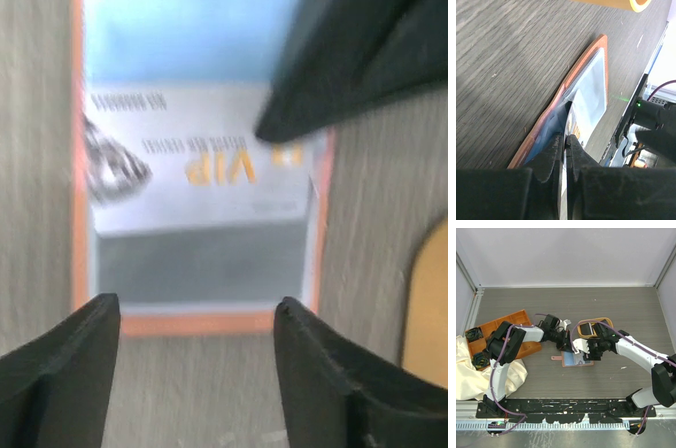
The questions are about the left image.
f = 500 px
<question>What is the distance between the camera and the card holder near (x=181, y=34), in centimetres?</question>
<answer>18.5 cm.</answer>
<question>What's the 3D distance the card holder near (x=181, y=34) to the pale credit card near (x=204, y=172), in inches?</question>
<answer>2.0 in.</answer>
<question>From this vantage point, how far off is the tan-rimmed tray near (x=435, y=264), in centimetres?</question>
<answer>21.4 cm.</answer>
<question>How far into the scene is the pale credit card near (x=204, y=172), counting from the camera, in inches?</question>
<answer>7.9 in.</answer>
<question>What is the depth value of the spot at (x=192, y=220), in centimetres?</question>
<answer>20.3 cm.</answer>
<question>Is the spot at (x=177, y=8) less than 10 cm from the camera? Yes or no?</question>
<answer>No.</answer>
